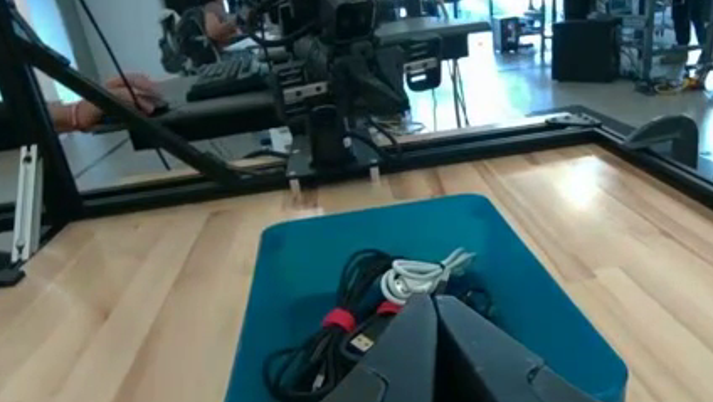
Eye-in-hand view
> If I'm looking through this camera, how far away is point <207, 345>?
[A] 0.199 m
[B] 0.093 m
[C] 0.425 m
[C]
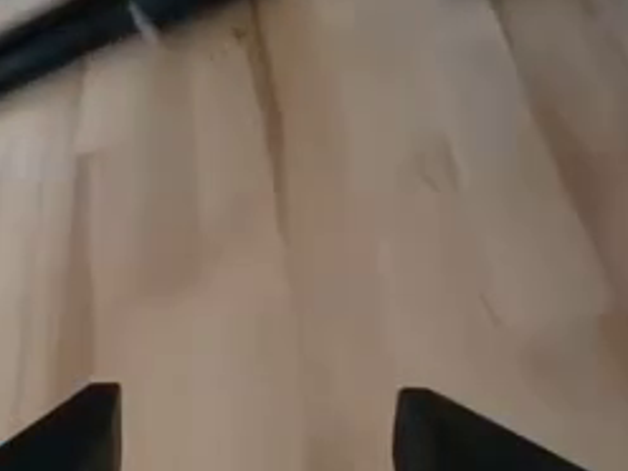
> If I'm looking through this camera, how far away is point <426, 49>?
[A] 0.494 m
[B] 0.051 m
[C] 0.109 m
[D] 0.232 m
[A]
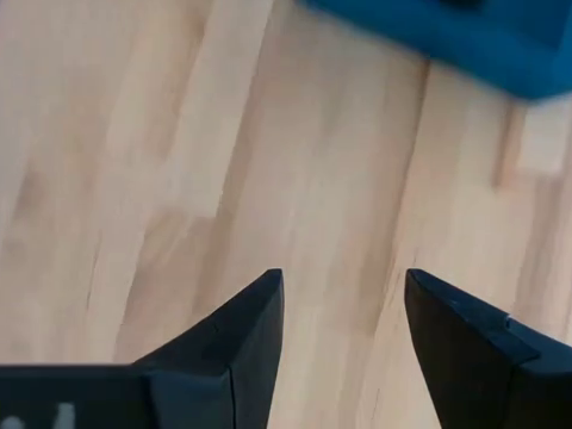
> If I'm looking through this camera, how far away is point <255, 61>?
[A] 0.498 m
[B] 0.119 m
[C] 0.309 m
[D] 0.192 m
[C]
